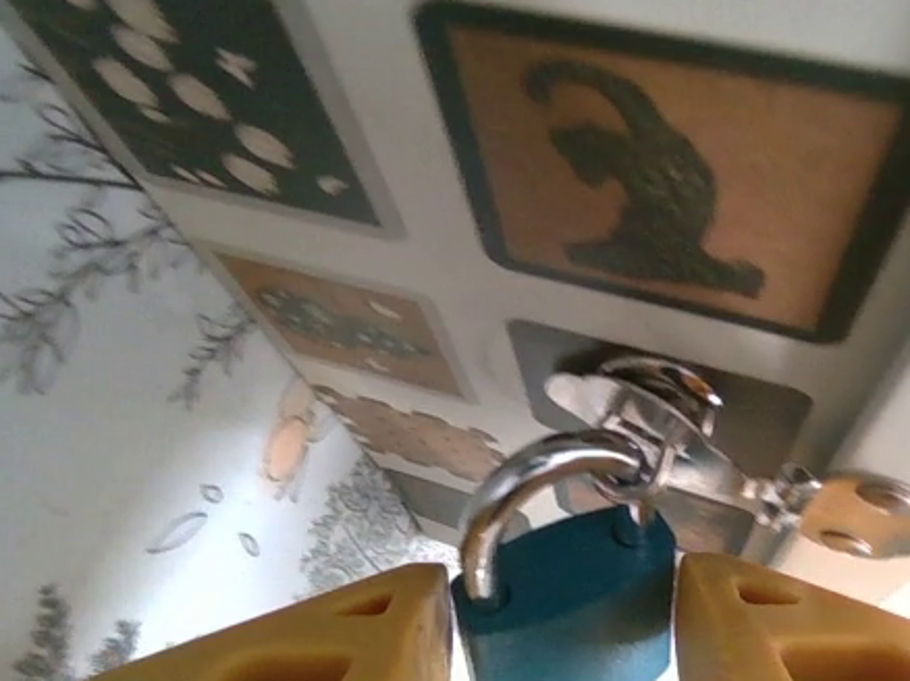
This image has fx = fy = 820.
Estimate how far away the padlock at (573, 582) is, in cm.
8.5
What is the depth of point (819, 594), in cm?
7.9
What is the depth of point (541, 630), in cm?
8.4
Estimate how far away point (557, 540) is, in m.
0.087
